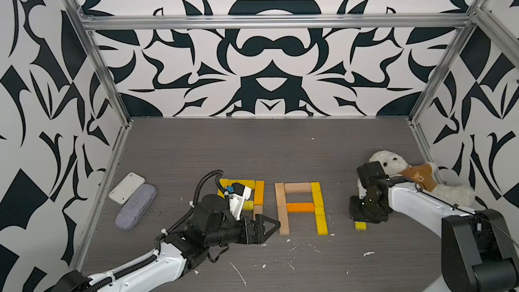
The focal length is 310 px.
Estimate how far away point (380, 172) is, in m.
0.78
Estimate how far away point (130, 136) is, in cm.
120.6
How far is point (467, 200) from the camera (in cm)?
93.2
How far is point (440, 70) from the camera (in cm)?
108.0
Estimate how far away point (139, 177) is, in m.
1.03
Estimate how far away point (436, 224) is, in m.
0.54
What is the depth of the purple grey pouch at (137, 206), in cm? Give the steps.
Physical size: about 16.3 cm
Edge pixels: (121, 229), (153, 184)
Size in the image = sqrt((153 - 121)^2 + (229 - 184)^2) = 55 px
Distance = focal length * physical size / size in the image = 310 * 16.3 / 55 = 91.9 cm
